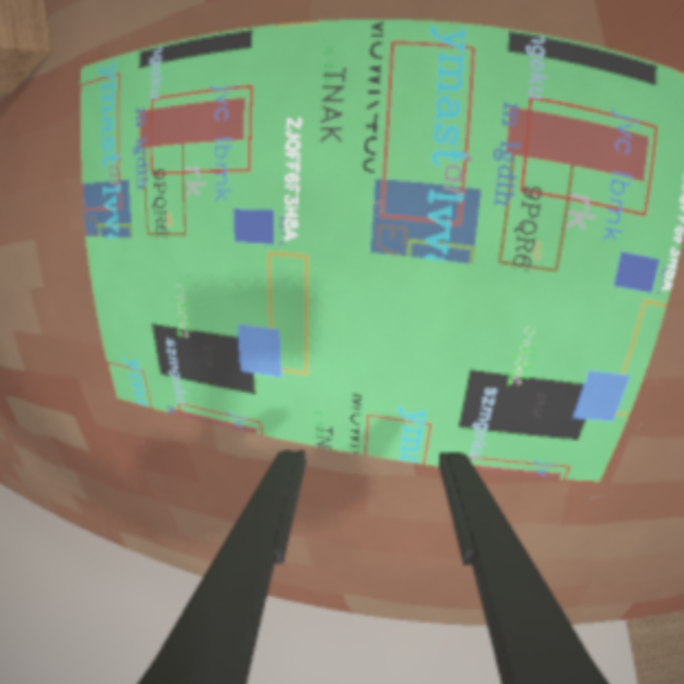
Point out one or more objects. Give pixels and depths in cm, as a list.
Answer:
- book [389, 235]: 12.3 cm
- block [7, 47]: 11.9 cm

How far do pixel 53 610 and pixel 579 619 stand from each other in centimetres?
69.5

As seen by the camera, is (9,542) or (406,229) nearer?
(406,229)

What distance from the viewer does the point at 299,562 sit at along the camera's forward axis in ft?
0.83

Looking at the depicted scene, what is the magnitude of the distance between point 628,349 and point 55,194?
10.82 inches

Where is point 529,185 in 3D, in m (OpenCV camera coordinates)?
(0.054, -0.045, 0.106)

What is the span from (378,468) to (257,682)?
0.43 m

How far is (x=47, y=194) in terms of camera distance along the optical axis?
18.2 centimetres

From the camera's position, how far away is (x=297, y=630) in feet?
1.52

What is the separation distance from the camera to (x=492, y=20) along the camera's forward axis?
0.351 ft

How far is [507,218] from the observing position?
0.366 ft

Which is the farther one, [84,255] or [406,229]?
[84,255]

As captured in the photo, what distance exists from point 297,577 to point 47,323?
9.48 inches

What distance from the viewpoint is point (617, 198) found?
0.326 ft

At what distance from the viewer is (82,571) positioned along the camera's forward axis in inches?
20.59

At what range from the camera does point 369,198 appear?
0.393 ft

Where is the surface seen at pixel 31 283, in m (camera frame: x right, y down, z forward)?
(-0.199, -0.035, 0.212)
